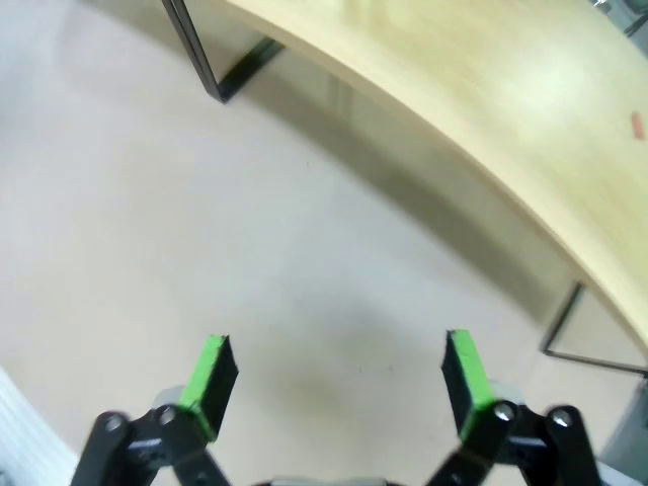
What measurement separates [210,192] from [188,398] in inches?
9.40

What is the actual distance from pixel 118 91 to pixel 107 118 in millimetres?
33

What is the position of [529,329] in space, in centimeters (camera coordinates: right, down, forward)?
(19.4, 7.5, 30.5)

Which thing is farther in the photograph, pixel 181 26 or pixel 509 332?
pixel 509 332

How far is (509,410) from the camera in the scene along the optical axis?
84 mm

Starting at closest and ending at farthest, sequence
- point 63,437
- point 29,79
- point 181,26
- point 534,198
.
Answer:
point 534,198, point 181,26, point 63,437, point 29,79

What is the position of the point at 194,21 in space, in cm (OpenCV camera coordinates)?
(-14.3, -25.2, 33.0)

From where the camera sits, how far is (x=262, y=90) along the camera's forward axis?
0.322m

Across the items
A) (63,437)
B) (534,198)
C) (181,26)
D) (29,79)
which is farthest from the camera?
(29,79)

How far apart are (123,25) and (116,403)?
0.417m

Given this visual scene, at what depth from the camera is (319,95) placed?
0.323 meters

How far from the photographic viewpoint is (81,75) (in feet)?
1.052

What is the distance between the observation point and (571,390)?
11.74 inches

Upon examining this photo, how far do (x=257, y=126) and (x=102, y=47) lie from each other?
0.234 meters

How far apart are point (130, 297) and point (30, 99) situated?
0.294 m

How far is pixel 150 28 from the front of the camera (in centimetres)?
32.8

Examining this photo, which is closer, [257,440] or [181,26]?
[181,26]

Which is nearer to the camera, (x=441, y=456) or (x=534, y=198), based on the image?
(x=534, y=198)

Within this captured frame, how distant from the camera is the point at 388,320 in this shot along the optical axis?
0.305 m

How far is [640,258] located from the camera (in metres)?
0.150

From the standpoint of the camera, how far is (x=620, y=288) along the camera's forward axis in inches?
5.85

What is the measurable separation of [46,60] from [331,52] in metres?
0.425

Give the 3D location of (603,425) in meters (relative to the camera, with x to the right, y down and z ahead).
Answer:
(0.318, 0.200, 0.293)
